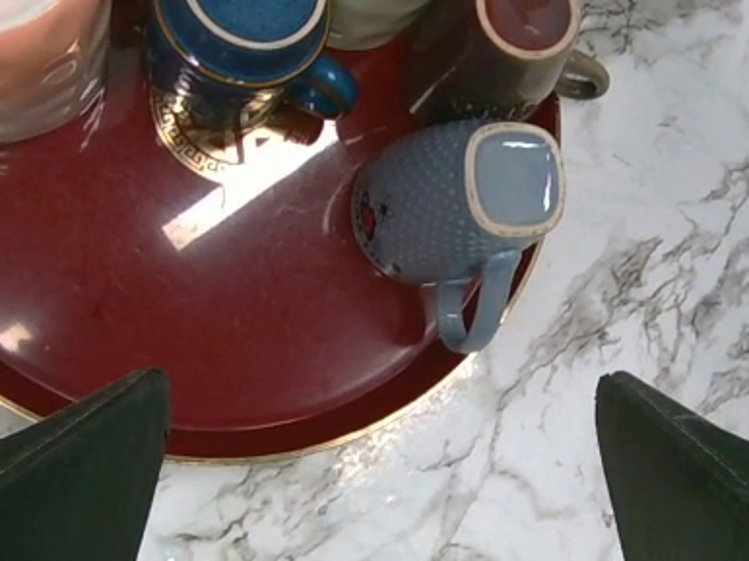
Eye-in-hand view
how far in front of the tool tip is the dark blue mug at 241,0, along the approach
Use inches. 6.1
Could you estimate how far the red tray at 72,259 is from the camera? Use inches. 11.8
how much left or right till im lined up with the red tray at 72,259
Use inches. 5.1 left
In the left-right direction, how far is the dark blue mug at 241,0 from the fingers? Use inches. 2.0 left
